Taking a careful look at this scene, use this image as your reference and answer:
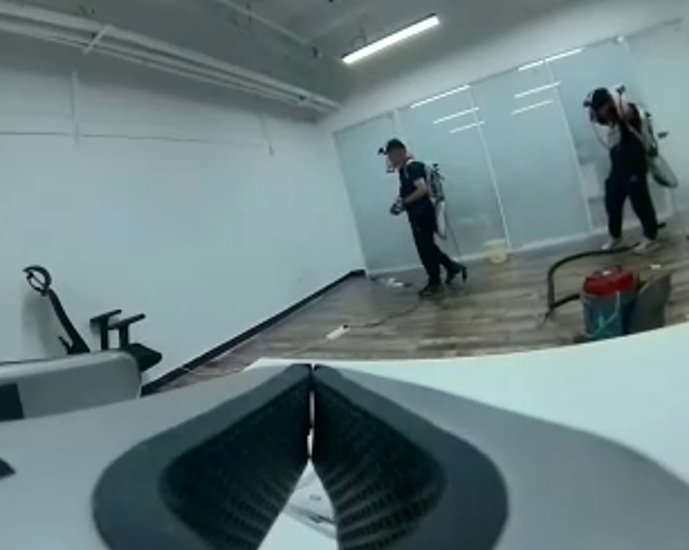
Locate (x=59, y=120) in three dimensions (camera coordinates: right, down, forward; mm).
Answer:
(-2072, -1041, 1793)

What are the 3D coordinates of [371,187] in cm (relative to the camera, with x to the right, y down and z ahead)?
(39.8, -123.7, 472.8)

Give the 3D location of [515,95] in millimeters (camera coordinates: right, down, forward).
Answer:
(2174, -2125, 3623)

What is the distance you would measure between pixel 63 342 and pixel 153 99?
2.176 meters

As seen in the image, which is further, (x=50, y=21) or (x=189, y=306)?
(x=189, y=306)

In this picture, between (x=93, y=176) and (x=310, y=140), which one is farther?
(x=310, y=140)

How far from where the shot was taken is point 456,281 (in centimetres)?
358.9

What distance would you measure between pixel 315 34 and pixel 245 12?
1.624 metres

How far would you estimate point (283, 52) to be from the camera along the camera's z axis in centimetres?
362.6

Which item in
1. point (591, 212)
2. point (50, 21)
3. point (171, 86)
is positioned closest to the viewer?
point (50, 21)

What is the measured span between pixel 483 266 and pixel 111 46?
4.232m

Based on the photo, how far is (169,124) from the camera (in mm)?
2631

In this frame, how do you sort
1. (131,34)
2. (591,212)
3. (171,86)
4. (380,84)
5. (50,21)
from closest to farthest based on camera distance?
1. (50,21)
2. (131,34)
3. (171,86)
4. (591,212)
5. (380,84)

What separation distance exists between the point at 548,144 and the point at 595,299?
3.018 meters

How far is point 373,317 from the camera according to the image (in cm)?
313.5

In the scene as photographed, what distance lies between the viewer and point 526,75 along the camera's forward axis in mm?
3491

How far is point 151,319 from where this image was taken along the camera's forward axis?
2412mm

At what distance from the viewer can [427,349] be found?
2266 millimetres

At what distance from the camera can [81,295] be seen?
1966mm

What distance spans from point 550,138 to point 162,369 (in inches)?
185.32

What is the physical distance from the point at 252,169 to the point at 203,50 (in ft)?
4.530

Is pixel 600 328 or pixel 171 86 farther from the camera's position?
pixel 171 86

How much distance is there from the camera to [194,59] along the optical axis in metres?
2.322
